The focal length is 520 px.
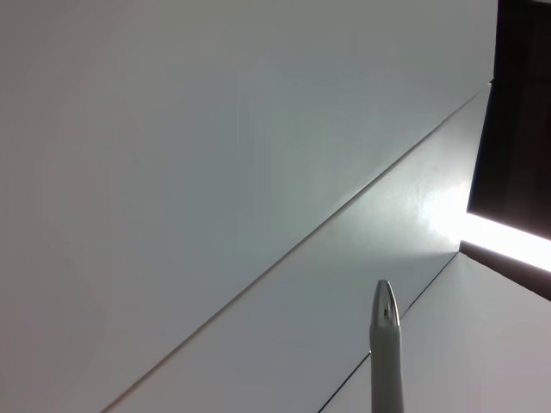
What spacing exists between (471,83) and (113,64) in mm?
661

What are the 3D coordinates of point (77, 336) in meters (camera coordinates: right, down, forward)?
(-0.156, 0.104, 0.429)

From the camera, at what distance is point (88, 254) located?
408 millimetres

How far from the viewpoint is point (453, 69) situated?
2.568 feet

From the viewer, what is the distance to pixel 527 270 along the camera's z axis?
3.255 m

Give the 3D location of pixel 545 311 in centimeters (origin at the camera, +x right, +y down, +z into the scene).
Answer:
(54.8, 20.3, 105.2)

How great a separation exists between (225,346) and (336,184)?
0.777 ft

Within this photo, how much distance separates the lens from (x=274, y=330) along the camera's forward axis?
67.4 cm

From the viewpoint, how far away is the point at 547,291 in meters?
3.093

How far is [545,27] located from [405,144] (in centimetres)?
321.4

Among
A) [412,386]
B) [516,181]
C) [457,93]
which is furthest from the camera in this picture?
[516,181]

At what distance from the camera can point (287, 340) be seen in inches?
28.16

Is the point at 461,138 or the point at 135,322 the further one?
the point at 461,138

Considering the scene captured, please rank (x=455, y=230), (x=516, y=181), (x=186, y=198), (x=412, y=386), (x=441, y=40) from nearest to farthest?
(x=186, y=198), (x=441, y=40), (x=412, y=386), (x=455, y=230), (x=516, y=181)

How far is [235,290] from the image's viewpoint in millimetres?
573

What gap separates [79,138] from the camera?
370 mm

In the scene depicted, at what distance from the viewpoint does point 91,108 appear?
36.9 cm

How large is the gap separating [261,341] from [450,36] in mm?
489

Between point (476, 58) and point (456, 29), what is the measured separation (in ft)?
0.372

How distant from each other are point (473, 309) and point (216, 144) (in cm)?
80.1

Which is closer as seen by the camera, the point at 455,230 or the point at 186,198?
the point at 186,198

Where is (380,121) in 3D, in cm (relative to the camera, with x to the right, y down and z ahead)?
(14.4, -11.3, 68.0)

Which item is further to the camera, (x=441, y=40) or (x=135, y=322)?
(x=441, y=40)
